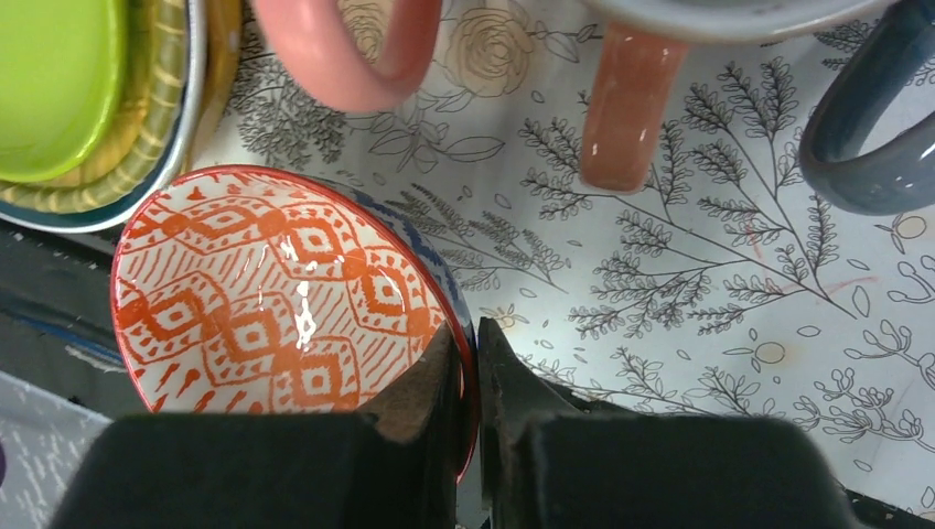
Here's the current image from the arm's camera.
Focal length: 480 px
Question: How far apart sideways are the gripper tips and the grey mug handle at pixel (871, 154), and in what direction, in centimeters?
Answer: 6.5 centimeters right.

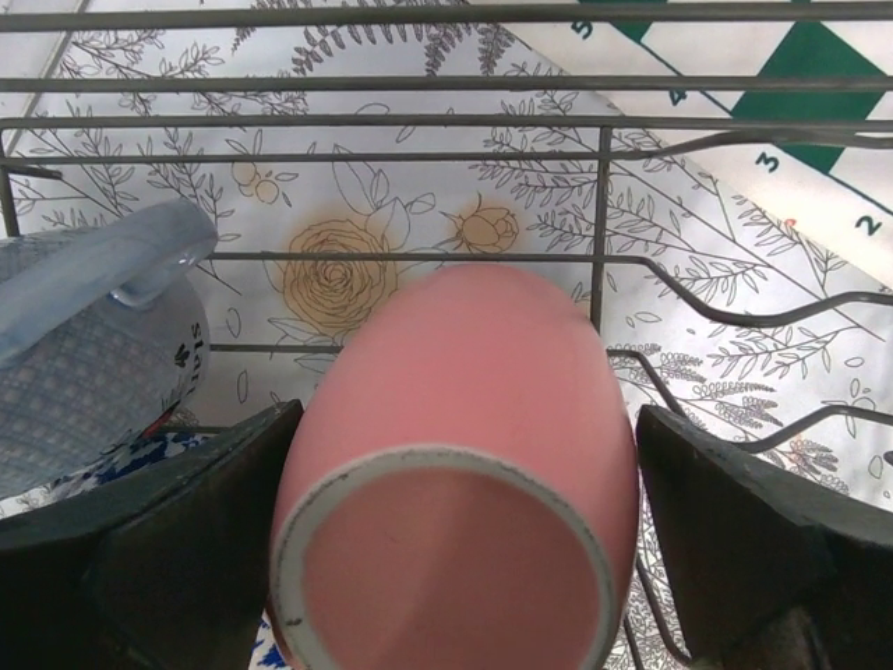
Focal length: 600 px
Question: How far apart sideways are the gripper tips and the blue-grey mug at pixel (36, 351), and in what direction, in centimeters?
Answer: 9.6 centimeters left.

